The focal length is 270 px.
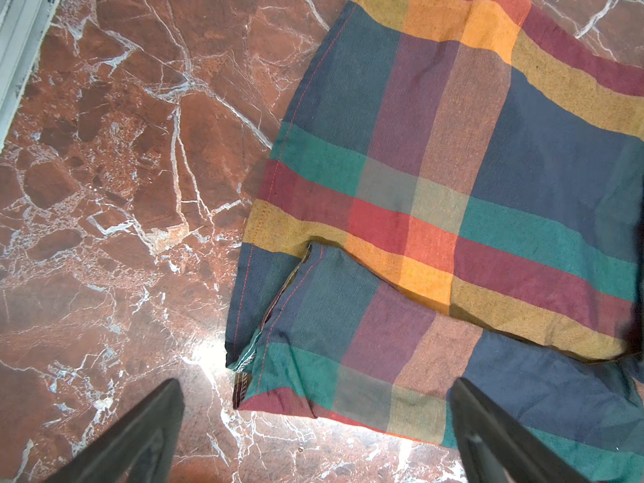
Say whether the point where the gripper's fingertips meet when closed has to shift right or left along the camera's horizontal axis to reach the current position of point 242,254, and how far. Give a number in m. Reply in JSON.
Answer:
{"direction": "left", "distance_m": 0.061}

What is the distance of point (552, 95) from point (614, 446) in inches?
11.93

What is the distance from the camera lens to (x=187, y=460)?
8.89 inches

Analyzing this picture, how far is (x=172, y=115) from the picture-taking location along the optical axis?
21.7 cm

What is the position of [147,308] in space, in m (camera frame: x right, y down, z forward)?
(-0.143, 0.051, 0.218)

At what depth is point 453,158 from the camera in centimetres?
25.3

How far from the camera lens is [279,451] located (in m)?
0.237

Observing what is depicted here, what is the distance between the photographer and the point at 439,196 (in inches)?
9.75

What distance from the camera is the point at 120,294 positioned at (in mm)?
215

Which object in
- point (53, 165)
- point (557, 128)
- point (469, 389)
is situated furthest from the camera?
point (557, 128)

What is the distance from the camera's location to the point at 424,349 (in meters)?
0.230

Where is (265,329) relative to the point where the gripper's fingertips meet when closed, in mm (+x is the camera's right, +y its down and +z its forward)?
(-43, 16, 125)

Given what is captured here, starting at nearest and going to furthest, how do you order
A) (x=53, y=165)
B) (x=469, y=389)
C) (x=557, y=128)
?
1. (x=469, y=389)
2. (x=53, y=165)
3. (x=557, y=128)

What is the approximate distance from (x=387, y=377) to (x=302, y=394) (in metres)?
0.075

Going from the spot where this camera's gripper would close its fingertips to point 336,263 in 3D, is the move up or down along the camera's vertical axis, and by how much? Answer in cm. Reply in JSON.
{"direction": "up", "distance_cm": 3.4}

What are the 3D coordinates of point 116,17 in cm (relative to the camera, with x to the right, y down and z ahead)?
(-16.2, -16.5, 21.0)

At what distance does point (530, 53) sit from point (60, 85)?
0.396 m

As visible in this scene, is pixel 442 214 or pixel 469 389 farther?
pixel 442 214

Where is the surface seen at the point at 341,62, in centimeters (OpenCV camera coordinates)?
(1.7, -14.3, 23.2)

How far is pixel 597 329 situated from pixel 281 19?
0.378 meters

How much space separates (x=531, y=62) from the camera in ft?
0.817

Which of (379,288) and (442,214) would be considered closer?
(379,288)

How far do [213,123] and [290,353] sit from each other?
0.189m

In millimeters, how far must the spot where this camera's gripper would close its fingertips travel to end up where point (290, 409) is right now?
155

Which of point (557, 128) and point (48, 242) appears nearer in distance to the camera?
point (48, 242)

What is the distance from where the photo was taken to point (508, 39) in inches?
9.41

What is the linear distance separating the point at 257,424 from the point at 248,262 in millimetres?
133
